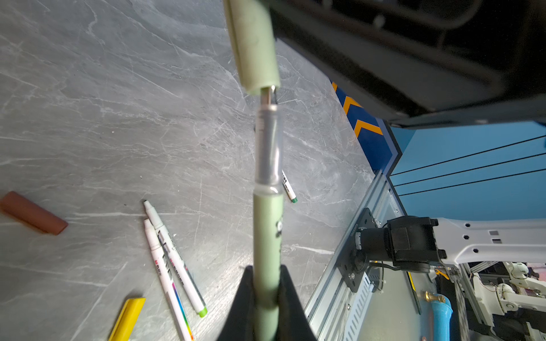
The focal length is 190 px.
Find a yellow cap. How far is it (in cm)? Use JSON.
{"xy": [126, 319], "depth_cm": 16.5}
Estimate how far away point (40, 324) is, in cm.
14.2
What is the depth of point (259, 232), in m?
0.075
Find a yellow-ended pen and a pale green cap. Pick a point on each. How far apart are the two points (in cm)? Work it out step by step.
Yellow-ended pen: at (167, 280), depth ≈ 19.1 cm
Pale green cap: at (254, 44), depth ≈ 6.4 cm
Gap across the image ≈ 17.3 cm
Depth gap = 19.1 - 6.4 = 12.7 cm
Straight-line distance = sqrt(gap across the image^2 + depth gap^2) = sqrt(17.3^2 + 12.7^2) = 21.5 cm
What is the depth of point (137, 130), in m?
0.218
